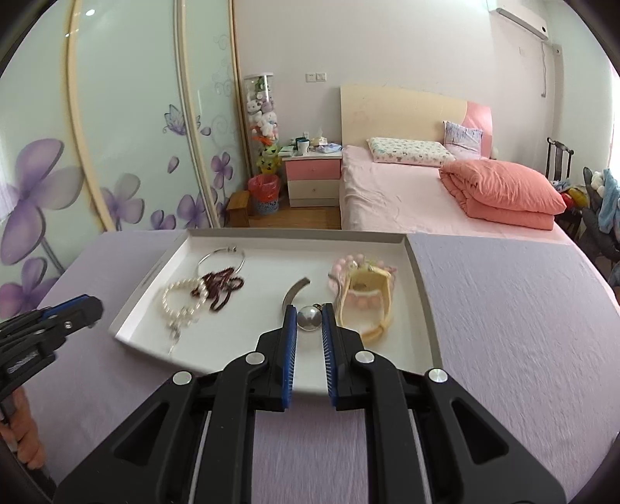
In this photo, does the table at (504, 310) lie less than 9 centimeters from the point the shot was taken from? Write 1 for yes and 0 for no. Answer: 0
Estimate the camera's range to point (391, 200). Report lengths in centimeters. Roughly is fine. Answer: I'd say 113 centimeters.
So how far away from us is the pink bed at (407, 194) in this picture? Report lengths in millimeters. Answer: About 1183 millimeters.
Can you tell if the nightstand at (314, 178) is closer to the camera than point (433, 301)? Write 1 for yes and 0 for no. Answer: 0
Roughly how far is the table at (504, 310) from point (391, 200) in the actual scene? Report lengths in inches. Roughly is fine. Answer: ~39 inches
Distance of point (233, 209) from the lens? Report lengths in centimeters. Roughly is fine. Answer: The camera is 167 centimeters from point (233, 209).
